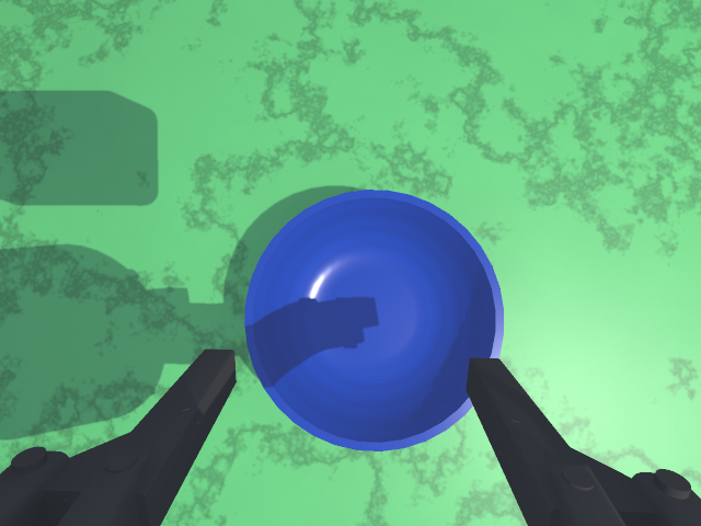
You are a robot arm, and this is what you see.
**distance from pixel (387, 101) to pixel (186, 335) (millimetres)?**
Roughly 134 mm.

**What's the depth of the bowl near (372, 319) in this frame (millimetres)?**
Roughly 163 mm.

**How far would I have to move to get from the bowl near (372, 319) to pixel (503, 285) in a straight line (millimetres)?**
Roughly 57 mm.

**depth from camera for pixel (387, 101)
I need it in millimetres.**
Roughly 176 mm.

